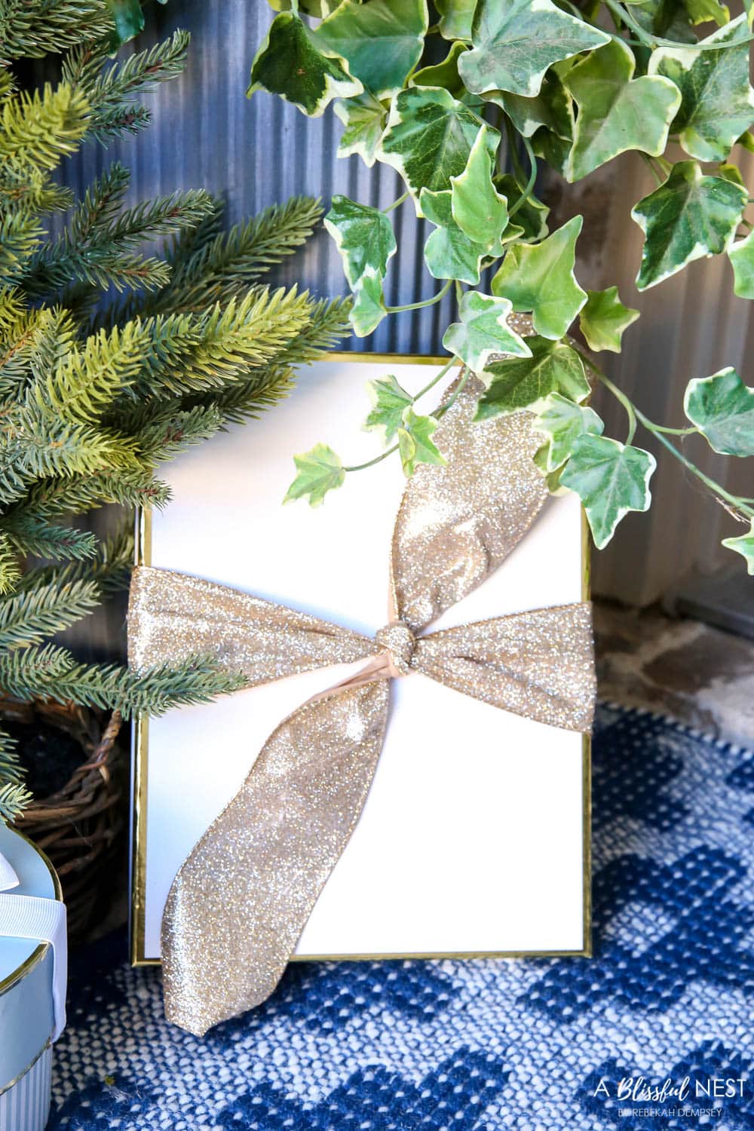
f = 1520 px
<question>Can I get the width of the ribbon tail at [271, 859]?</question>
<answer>2.6 inches</answer>
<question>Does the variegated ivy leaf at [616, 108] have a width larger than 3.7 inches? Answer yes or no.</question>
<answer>no</answer>
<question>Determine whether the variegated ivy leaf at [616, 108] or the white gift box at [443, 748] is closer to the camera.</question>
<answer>the variegated ivy leaf</answer>
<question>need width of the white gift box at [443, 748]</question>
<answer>10.4 inches</answer>
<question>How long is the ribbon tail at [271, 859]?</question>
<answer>8.2 inches</answer>
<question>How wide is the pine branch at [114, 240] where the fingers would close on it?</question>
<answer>2.2 inches</answer>
